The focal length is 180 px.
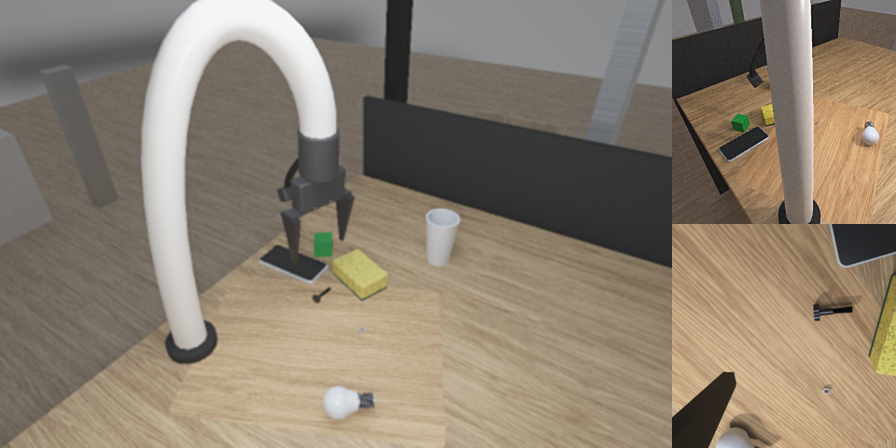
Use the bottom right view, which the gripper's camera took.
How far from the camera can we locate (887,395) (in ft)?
0.789

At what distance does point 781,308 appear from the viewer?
0.724ft

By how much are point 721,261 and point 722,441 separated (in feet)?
0.797

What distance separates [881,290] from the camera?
189 millimetres

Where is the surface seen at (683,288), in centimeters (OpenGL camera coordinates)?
(-11.3, 5.5, -23.5)

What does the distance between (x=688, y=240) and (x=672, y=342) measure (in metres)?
0.132

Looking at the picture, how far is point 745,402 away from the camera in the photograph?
0.291m

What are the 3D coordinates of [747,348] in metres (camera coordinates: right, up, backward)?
(-0.046, -0.017, -0.252)

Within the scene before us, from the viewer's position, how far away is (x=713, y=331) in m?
0.251

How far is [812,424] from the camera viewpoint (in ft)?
0.944

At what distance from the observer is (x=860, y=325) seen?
0.209 metres

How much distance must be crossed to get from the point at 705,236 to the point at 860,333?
199 millimetres

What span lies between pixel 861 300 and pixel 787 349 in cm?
10.9

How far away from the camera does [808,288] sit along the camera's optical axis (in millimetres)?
204

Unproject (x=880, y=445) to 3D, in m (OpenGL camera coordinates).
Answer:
(0.158, -0.181, -0.281)

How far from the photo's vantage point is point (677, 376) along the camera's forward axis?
0.293 metres
